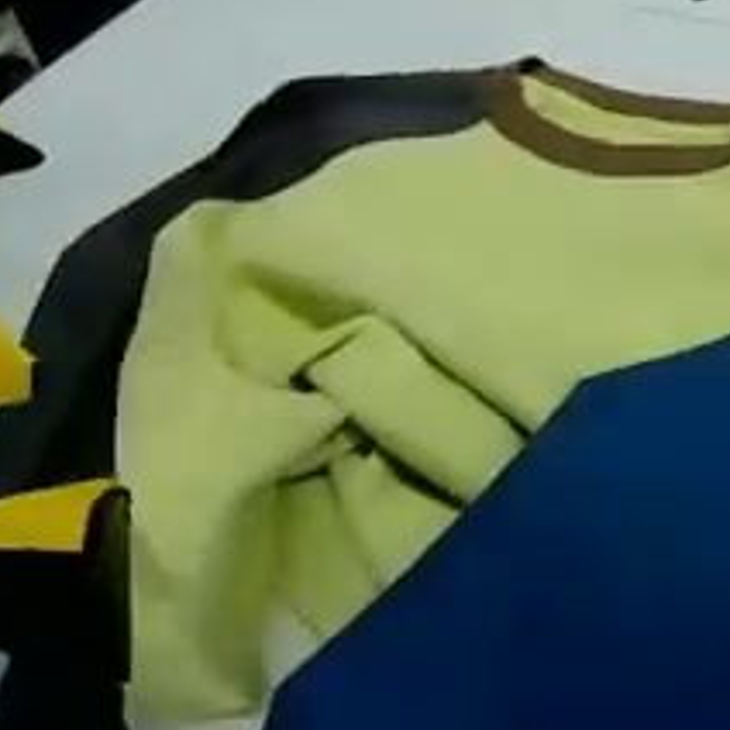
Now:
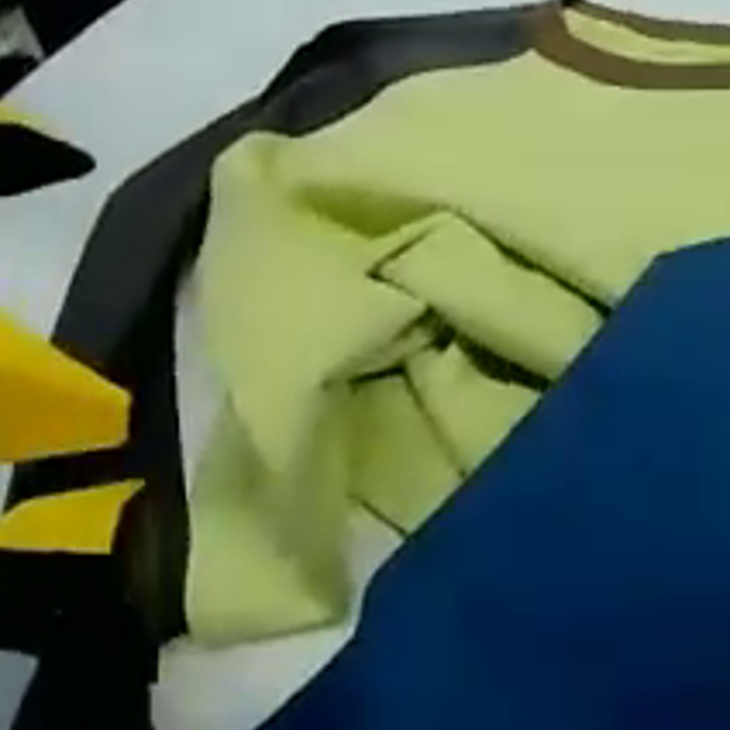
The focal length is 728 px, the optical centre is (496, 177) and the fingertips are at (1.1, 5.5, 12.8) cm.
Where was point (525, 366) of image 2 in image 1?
[442, 487]
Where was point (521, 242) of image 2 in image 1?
[448, 354]
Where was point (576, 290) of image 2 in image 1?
[499, 411]
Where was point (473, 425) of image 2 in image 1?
[390, 541]
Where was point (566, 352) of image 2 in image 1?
[485, 474]
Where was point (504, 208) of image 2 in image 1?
[438, 309]
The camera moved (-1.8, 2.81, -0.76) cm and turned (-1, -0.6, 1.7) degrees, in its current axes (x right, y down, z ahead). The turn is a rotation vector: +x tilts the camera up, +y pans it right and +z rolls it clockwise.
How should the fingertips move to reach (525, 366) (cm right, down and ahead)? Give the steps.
Match in image 1: (442, 487)
Lens distortion: too large to triangulate
Depth ≈ 18.9 cm
Right of the camera = (x - centre x) · depth / focal length = (525 - 496) · 18.9 / 728 = 0.8 cm
Down from the camera = (y - centre y) · depth / focal length = (366 - 177) · 18.9 / 728 = 4.9 cm
From the fingertips = (right, down, depth) - fingertips = (0.8, 4.9, 18.9) - (1.1, 5.5, 12.8) = (-0.3, -0.6, 6.1) cm
Between the fingers? no
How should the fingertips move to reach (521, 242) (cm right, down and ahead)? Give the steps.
Match in image 1: (448, 354)
Lens distortion: small
Corrected for the turn = (448, 354) rotated by (1, 0.6, -1.7) degrees = (461, 342)
Shift in y = 342 - 242 = 100 px
Pixels from centre = 342 - 177 = 165 px
Depth = (focal length · move down - pixels from centre · move ahead) / shift = (728 · 2.81 - 165 · (-0.76)) / 100 = (2045.68 - (-125.4)) / 100 = 2171.08 / 100 = 21.7 cm
Right of the camera = (x - centre x) · depth / focal length = (521 - 496) · 21.7 / 728 = 0.7 cm
Down from the camera = (y - centre y) · depth / focal length = (242 - 177) · 21.7 / 728 = 1.9 cm
From the fingertips = (right, down, depth) - fingertips = (0.7, 1.9, 21.7) - (1.1, 5.5, 12.8) = (-0.4, -3.6, 8.9) cm
Between the fingers? no
